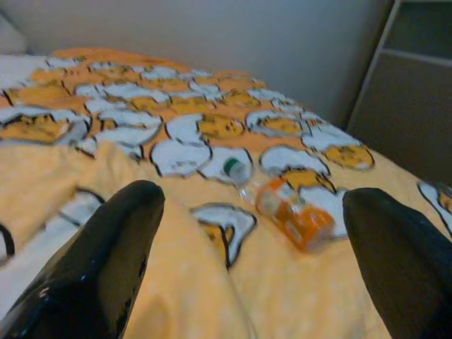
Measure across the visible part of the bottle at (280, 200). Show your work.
Real span ~ 18.3 cm
Edges: (234, 158), (324, 241)
Span in pixels = sqrt((324 - 234)**2 + (241 - 158)**2) = 122 px
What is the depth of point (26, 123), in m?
0.527
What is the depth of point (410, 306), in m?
0.067
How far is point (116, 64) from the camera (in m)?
1.032
